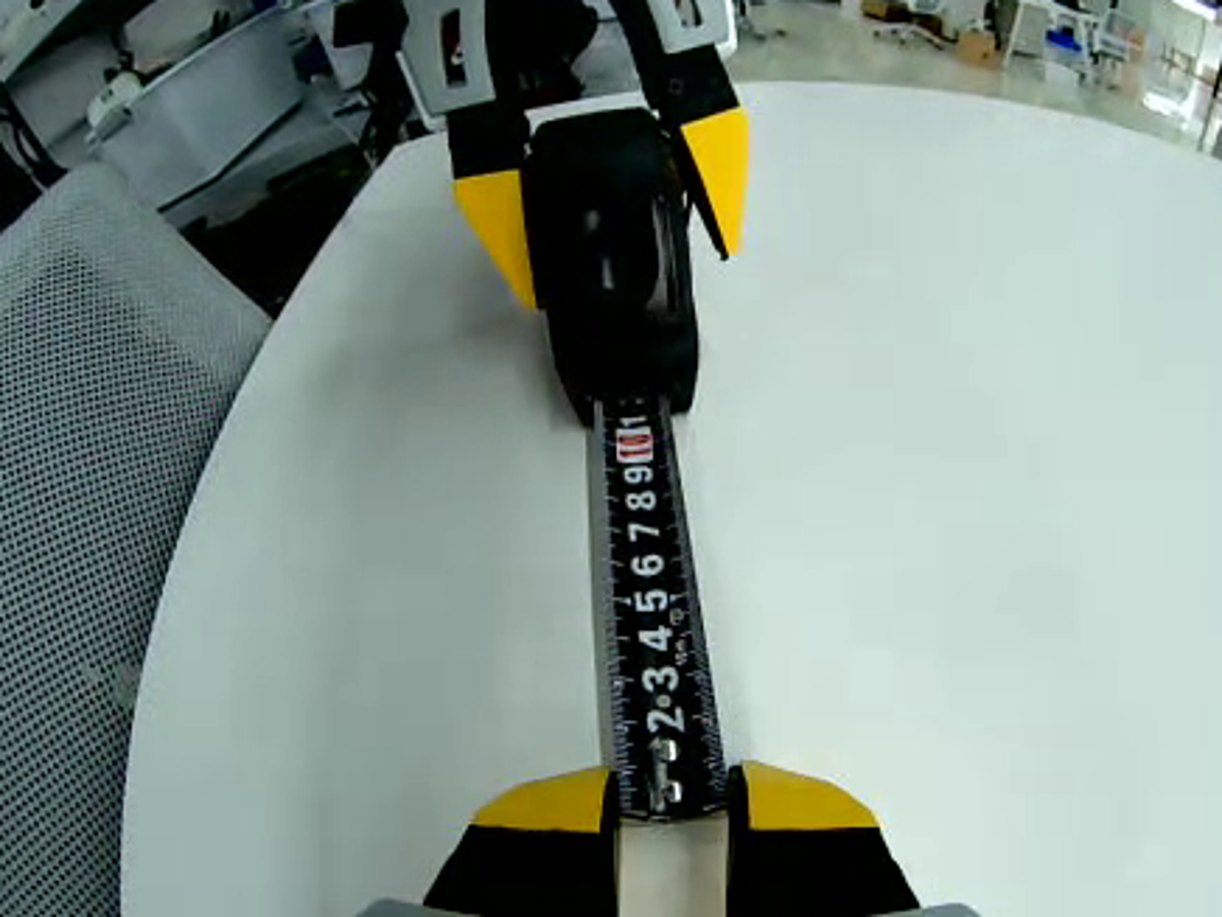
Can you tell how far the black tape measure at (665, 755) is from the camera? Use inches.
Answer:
4.4 in.
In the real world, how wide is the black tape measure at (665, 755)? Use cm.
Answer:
2.3 cm.
